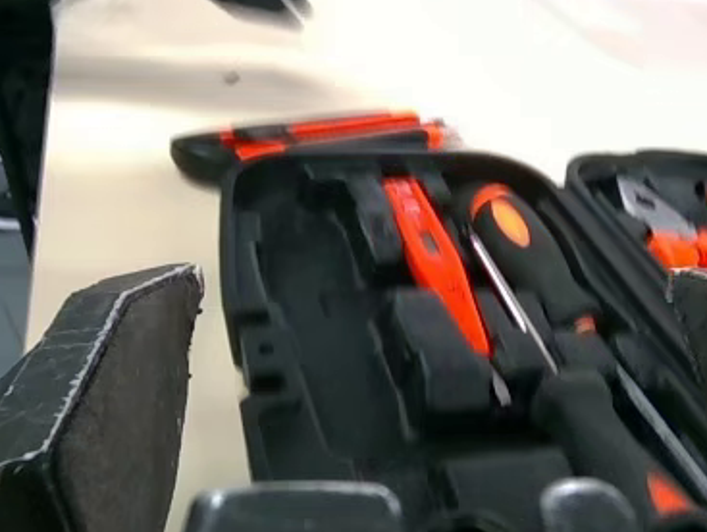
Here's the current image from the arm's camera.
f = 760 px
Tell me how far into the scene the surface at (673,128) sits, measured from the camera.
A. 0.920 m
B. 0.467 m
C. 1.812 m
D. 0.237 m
B
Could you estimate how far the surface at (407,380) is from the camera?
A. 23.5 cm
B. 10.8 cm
A
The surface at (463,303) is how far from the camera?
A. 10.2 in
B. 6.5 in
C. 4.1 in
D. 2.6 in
A
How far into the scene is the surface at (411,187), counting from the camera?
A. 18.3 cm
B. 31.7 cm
B
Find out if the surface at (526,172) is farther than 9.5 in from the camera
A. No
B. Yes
B
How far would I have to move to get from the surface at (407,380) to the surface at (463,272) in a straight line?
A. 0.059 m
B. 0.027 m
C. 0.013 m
A
